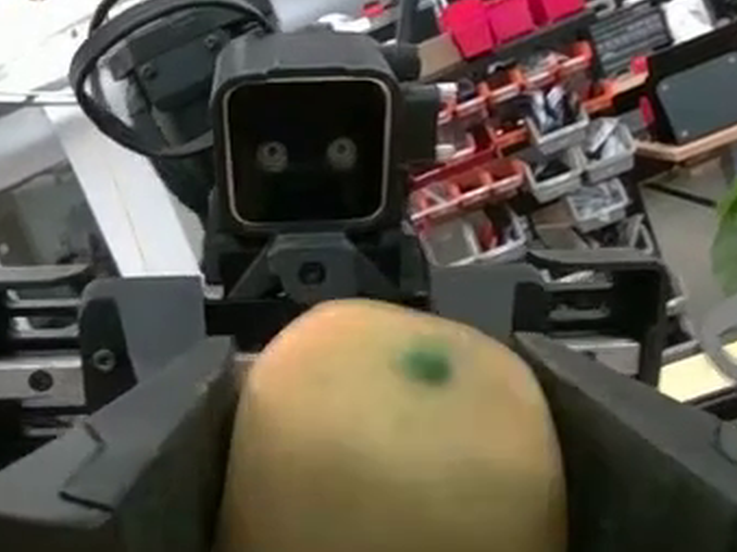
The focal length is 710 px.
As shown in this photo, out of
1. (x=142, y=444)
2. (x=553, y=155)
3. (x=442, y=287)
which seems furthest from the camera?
(x=553, y=155)

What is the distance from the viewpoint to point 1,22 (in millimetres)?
3754

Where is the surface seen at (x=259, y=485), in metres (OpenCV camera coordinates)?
(-0.013, 0.025, 0.084)

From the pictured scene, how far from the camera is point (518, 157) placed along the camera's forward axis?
7.172 ft

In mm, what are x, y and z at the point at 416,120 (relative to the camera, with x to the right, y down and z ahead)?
(13, -42, 190)

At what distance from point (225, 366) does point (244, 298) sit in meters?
0.090

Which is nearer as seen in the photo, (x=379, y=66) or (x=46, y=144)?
(x=379, y=66)

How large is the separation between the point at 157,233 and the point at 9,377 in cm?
477.9

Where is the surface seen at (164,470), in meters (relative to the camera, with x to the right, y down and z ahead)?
(-0.020, 0.019, 0.069)

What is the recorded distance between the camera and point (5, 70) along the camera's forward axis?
4256mm

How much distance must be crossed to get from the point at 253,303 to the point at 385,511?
106mm

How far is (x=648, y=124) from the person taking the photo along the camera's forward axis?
222.8 centimetres

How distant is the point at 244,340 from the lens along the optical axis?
0.179 meters

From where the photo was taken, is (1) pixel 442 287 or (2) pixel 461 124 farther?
(2) pixel 461 124

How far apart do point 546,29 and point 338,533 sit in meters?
2.225

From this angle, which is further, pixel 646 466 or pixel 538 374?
pixel 538 374

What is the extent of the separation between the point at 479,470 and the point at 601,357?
0.115 metres

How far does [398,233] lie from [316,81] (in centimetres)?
5.0

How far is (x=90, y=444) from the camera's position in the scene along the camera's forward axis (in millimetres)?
68

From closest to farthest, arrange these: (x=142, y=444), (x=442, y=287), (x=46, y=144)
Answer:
(x=142, y=444)
(x=442, y=287)
(x=46, y=144)

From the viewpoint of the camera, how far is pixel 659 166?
217.5 cm

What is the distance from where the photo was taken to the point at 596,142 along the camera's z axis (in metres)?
2.121

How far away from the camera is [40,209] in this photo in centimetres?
454.5
